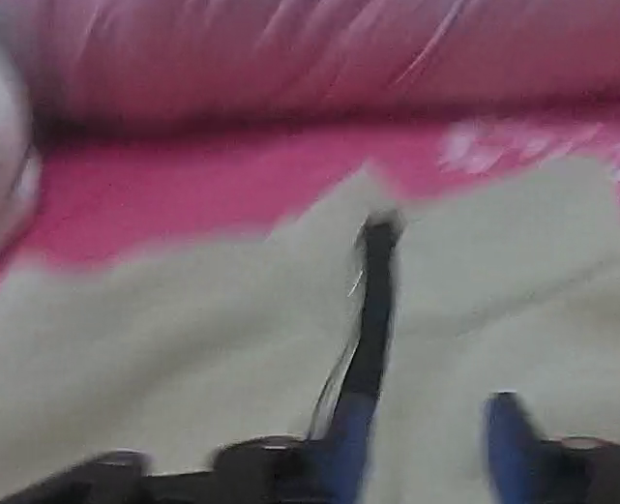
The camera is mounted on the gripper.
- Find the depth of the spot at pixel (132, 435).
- 250 millimetres
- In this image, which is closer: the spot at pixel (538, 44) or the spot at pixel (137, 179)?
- the spot at pixel (538, 44)
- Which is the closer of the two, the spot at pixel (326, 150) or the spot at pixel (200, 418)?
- the spot at pixel (200, 418)
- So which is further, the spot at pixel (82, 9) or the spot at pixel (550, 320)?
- the spot at pixel (82, 9)
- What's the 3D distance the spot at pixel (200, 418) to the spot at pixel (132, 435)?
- 27 millimetres
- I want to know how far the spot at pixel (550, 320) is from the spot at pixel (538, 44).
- 207 millimetres
